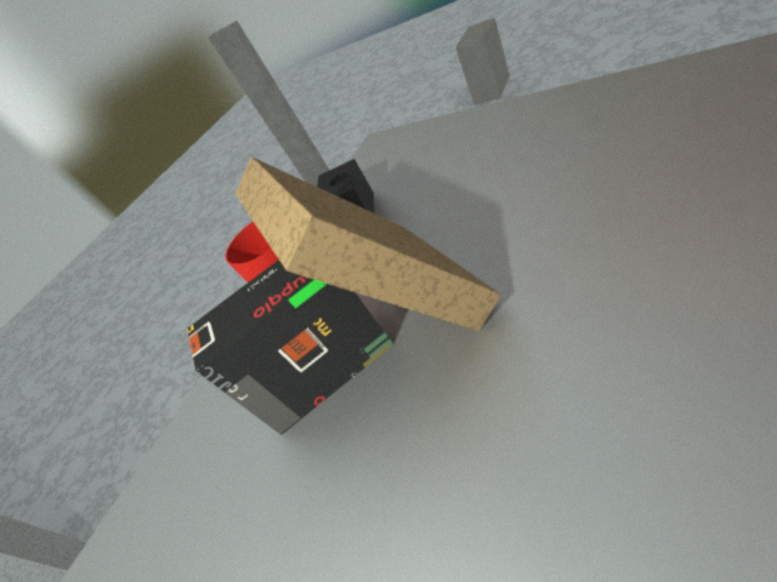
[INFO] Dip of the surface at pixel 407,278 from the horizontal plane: 90°
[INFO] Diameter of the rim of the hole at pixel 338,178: 2.3 centimeters
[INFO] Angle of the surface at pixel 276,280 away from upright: 90°
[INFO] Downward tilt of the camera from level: 39°
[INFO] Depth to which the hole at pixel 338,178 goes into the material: 0.7 centimeters
